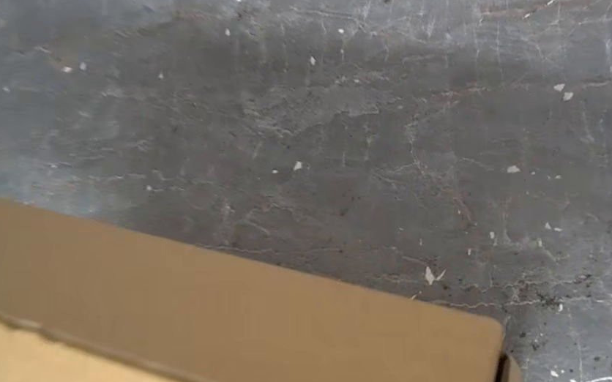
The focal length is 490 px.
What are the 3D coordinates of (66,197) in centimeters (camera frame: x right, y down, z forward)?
(-16.3, 0.7, 40.6)

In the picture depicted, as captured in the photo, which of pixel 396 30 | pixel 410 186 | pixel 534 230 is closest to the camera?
pixel 534 230

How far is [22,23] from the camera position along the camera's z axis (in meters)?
0.471

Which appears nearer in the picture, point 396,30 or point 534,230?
point 534,230

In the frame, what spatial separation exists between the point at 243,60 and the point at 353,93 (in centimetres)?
8.7

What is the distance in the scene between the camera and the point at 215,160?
360mm

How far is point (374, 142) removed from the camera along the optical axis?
31.4cm

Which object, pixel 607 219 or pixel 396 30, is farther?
pixel 396 30

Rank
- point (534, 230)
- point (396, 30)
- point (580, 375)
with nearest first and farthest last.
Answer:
point (580, 375) < point (534, 230) < point (396, 30)

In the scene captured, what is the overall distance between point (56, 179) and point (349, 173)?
22.4cm

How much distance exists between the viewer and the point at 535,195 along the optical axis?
0.860ft

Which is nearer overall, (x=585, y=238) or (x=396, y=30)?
(x=585, y=238)

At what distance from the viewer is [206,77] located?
1.249 feet

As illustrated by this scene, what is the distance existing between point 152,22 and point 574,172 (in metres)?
0.319

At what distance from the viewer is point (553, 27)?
283 millimetres

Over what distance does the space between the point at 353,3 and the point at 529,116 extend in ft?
0.466

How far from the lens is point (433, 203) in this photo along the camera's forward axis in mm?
287

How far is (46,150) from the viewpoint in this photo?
16.76 inches

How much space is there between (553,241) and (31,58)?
1.358 feet

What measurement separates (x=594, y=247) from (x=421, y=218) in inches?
3.97

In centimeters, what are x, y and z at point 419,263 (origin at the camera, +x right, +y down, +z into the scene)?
(6.7, 4.0, 28.2)

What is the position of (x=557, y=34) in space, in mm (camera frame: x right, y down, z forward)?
(152, -90, 280)

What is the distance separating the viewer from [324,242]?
311 millimetres
